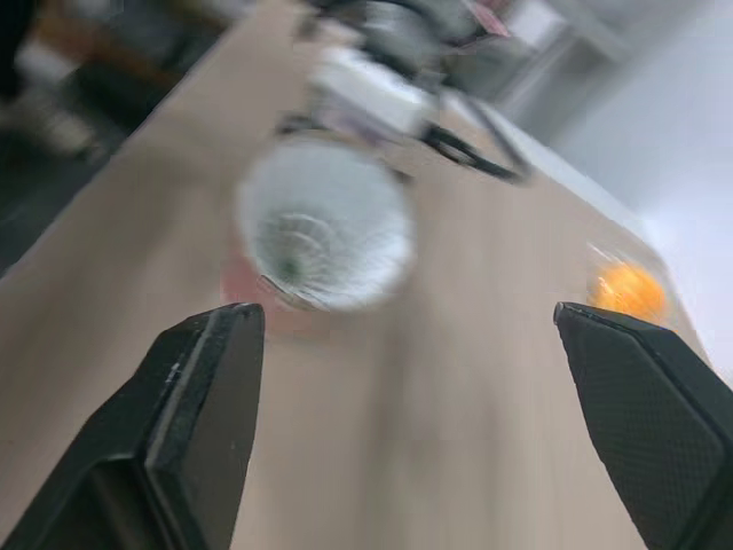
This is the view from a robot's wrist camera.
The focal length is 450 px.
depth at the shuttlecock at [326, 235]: 0.212 metres.
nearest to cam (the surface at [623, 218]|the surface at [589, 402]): The surface at [589, 402].
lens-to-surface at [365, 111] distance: 0.199 metres.
